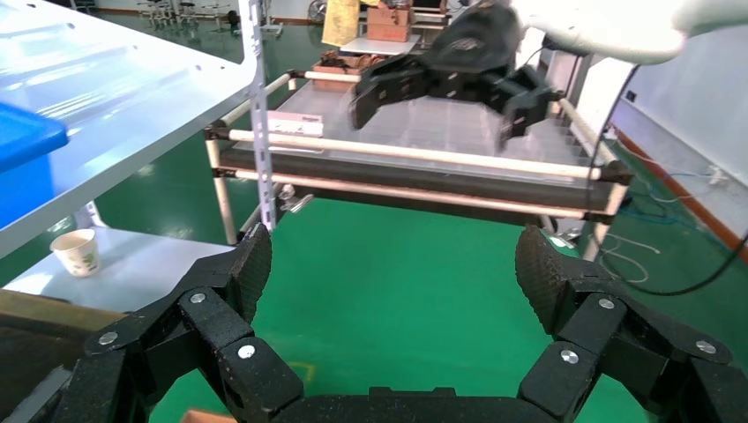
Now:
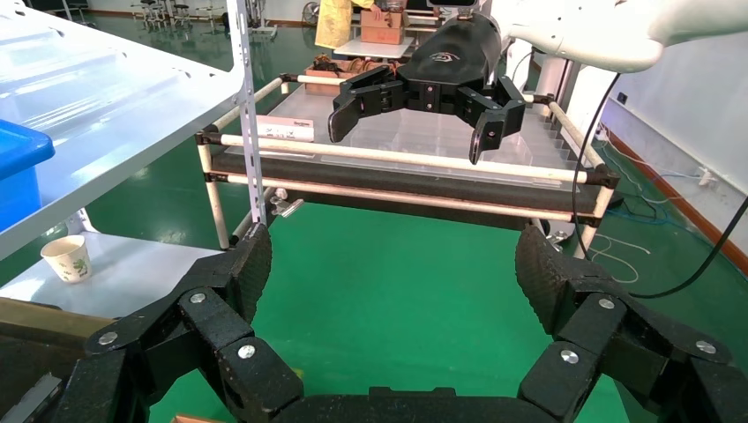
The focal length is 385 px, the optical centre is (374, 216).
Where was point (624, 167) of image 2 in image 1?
[632, 166]
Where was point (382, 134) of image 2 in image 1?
[391, 130]
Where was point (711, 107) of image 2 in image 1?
[723, 104]
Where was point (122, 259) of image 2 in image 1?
[130, 254]
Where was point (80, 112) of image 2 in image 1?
[91, 103]
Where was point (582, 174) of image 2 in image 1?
[596, 171]
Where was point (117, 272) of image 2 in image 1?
[126, 267]
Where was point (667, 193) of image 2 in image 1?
[677, 192]
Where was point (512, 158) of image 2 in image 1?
[522, 154]
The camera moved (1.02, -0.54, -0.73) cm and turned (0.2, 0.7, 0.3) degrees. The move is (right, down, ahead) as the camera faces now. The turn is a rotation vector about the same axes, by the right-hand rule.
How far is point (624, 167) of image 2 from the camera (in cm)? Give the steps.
Same point in image 1: (632, 166)
Lens distortion: small
Corrected for the turn = (632, 166) rotated by (-0.2, -0.7, -0.3) degrees = (625, 166)
Disparity in x = 625 − 624 = 1 px, too small to triangulate
Depth by eye ≈ 269.2 cm
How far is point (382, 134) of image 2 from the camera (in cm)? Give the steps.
Same point in image 1: (391, 130)
Lens distortion: small
Corrected for the turn = (391, 130) rotated by (-0.2, -0.7, -0.3) degrees = (386, 131)
Disparity in x = 386 − 382 = 4 px, too small to triangulate
Depth by eye ≈ 118.3 cm
